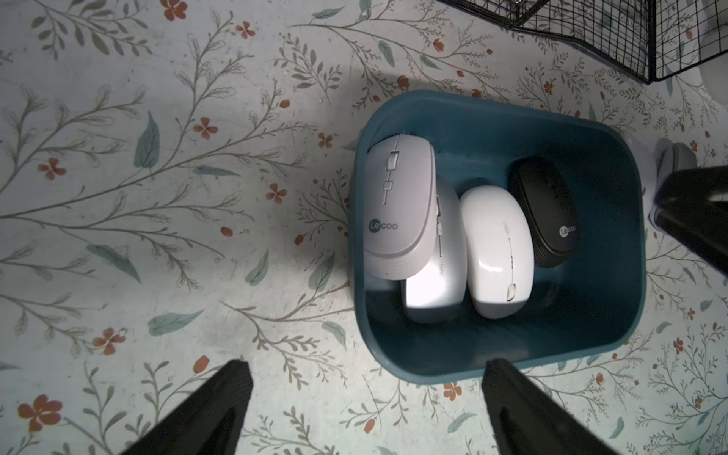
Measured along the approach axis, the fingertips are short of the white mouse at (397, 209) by 9.0 cm.
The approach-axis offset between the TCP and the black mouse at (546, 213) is 14.4 cm.
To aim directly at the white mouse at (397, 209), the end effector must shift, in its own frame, up.
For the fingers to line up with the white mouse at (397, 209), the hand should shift 2.3 cm to the right.
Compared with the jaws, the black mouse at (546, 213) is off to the right.
